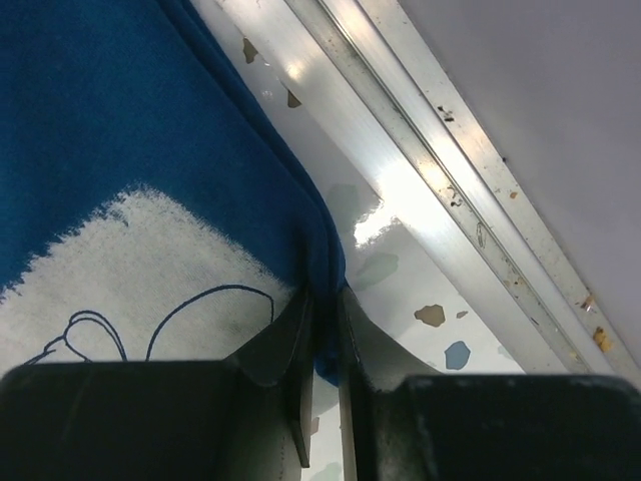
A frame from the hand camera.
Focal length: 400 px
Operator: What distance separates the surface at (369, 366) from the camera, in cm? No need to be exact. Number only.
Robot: 8
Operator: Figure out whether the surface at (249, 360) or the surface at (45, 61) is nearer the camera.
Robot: surface at (249, 360)
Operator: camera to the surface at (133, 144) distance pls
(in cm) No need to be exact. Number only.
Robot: 12
